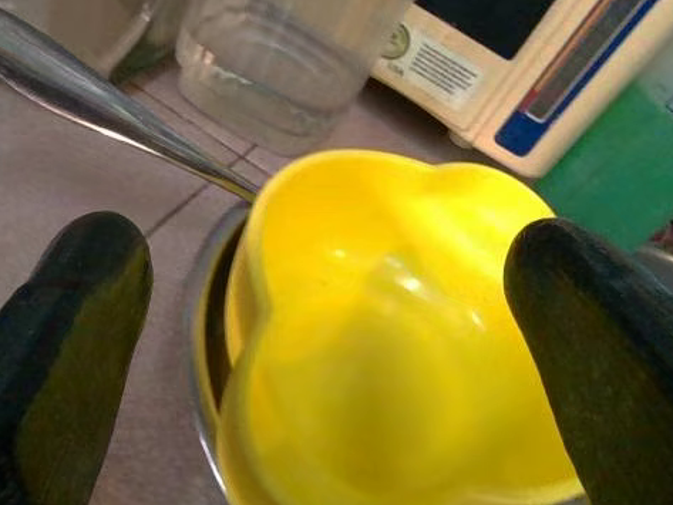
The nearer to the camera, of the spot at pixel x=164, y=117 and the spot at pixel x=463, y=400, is the spot at pixel x=463, y=400.
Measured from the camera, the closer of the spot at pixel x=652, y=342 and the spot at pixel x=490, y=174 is the spot at pixel x=652, y=342.
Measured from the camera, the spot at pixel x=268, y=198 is 0.150 metres away.
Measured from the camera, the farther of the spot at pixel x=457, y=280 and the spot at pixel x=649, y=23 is the spot at pixel x=649, y=23.
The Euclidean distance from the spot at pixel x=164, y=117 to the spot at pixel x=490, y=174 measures 0.136 metres.
